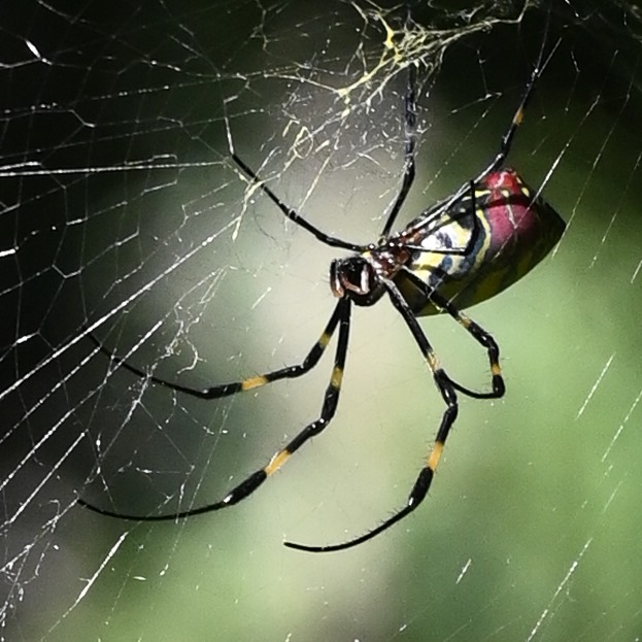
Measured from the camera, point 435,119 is 22.9 centimeters away.
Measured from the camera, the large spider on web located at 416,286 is 18.2 centimeters away.
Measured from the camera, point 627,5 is 20.6 centimeters away.
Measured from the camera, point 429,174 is 23.4 centimeters away.
